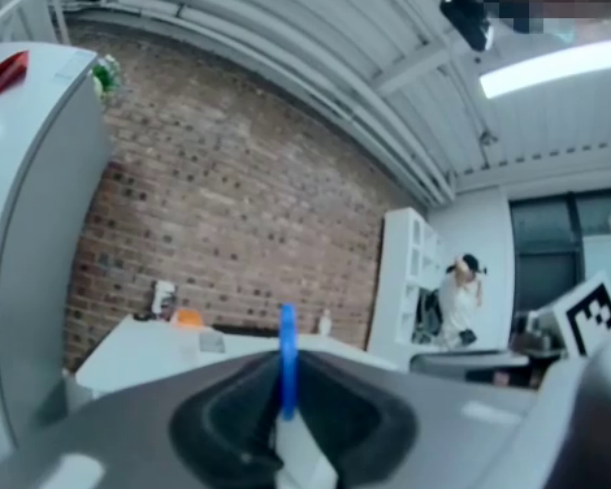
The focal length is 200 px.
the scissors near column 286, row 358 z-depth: 10 cm
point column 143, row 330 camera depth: 57 cm
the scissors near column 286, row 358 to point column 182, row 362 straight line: 59 cm
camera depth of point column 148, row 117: 77 cm
